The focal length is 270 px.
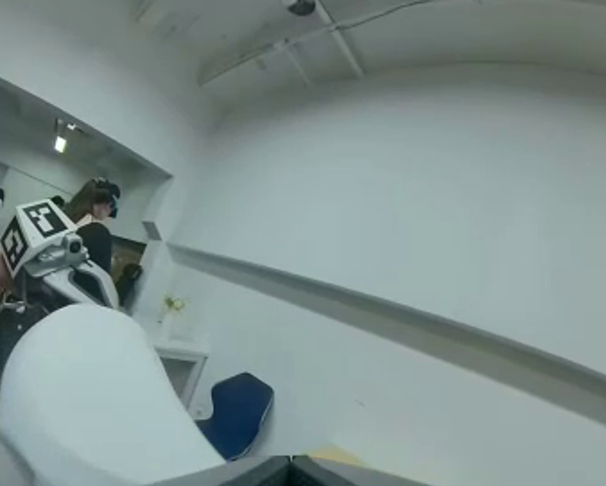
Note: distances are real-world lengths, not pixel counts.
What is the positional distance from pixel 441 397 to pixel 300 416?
750 mm

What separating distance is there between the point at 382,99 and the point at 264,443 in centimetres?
228.5

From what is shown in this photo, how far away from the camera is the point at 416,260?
1.148 meters

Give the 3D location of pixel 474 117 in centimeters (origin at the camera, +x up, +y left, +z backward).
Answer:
(70.7, -87.9, -132.3)

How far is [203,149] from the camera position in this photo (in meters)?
2.925

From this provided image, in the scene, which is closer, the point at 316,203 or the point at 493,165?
the point at 493,165

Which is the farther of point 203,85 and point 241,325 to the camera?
point 203,85

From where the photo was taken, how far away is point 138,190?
4.210 m

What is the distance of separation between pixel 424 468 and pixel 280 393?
0.865 m

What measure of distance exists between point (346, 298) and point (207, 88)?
273.8 cm

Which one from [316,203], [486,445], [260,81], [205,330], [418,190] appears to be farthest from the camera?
[260,81]

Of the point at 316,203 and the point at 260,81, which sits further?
the point at 260,81

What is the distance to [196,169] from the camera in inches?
112.72

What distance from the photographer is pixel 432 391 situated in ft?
3.176

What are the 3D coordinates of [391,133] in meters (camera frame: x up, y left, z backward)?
(0.647, -0.501, -1.570)

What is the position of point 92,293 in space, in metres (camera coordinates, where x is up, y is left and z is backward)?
(-0.053, 0.295, -0.321)

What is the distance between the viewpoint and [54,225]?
30.0 centimetres

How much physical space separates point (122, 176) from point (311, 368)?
5.918 meters

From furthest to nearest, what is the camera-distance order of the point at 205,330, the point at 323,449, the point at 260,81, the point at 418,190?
the point at 260,81
the point at 205,330
the point at 418,190
the point at 323,449

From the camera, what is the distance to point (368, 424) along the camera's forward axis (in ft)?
3.437

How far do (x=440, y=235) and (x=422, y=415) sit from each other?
31.04 inches

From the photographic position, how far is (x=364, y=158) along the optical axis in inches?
62.72

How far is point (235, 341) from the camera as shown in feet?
5.659
